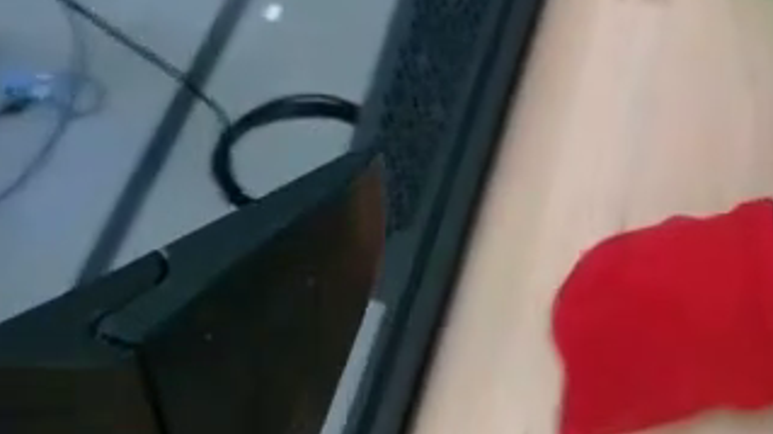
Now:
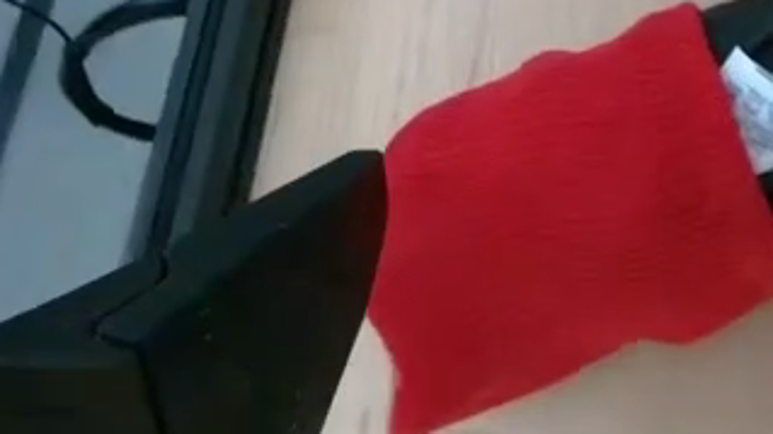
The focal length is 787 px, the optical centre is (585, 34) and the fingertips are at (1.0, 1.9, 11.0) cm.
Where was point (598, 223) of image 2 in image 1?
[702, 322]
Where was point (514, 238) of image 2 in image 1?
[652, 325]
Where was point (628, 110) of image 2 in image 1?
[725, 258]
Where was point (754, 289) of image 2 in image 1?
out of view
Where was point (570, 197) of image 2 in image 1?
[687, 305]
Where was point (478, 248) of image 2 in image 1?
[630, 327]
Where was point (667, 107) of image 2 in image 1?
[748, 260]
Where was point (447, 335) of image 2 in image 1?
[605, 376]
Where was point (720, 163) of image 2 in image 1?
out of view
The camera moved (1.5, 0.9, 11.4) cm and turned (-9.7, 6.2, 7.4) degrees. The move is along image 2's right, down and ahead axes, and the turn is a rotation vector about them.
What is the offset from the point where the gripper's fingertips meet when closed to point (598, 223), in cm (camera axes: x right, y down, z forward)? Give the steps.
Same point in image 1: (702, 322)
Lens distortion: small
Corrected for the turn = (702, 322) rotated by (9.7, -6.2, -7.4) degrees = (639, 165)
Shift in y = 165 - 223 = -58 px
Pixels from centre = 165 - 34 = 131 px
Depth = (focal length * move down - pixels from centre * move ahead) / shift = (787 * 0.9 - 131 * 11.4) / (-58) = (708.3 - 1493.4) / (-58) = -785.1 / (-58) = 13.5 cm
Right of the camera = (x - centre x) * depth / focal length = (598 - 585) * 13.5 / 787 = 0.2 cm
Down from the camera = (y - centre y) * depth / focal length = (223 - 34) * 13.5 / 787 = 3.2 cm
Offset = (right, down, depth) - fingertips = (0.2, 3.2, 13.5) - (1.0, 1.9, 11.0) = (-0.8, 1.3, 2.5) cm
Between the fingers? no
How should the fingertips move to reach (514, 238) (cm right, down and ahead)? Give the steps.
Same point in image 1: (652, 325)
Lens distortion: small
Corrected for the turn = (652, 325) rotated by (9.7, -6.2, -7.4) degrees = (592, 175)
Shift in x = 592 - 514 = 78 px
Pixels from centre = 592 - 585 = 7 px
Depth = (focal length * move right - pixels from centre * move ahead) / shift = (787 * 1.5 - 7 * 11.4) / 78 = (1180.5 - 79.8) / 78 = 1100.7 / 78 = 14.1 cm
Right of the camera = (x - centre x) * depth / focal length = (514 - 585) * 14.1 / 787 = -1.3 cm
Down from the camera = (y - centre y) * depth / focal length = (238 - 34) * 14.1 / 787 = 3.7 cm
Offset = (right, down, depth) - fingertips = (-1.3, 3.7, 14.1) - (1.0, 1.9, 11.0) = (-2.3, 1.8, 3.1) cm
Between the fingers? no
